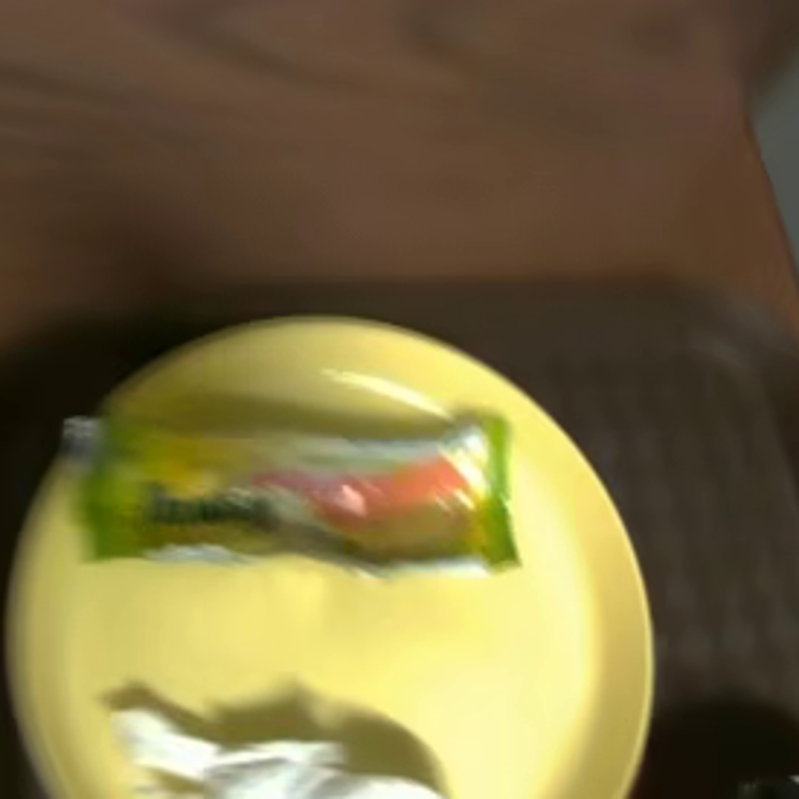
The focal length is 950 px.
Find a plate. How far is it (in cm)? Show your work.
Location: (466, 675)
Opposite edges: (12, 688), (640, 589)
Size in the image = √((640 - 12)² + (688 - 589)²) = 636 px
Actual size ≈ 18.7 cm
Depth = focal length × actual size / size in the image = 950 × 18.7 / 636 = 27.9 cm
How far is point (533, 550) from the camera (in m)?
0.305
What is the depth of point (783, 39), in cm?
41.5
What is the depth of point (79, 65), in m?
0.334
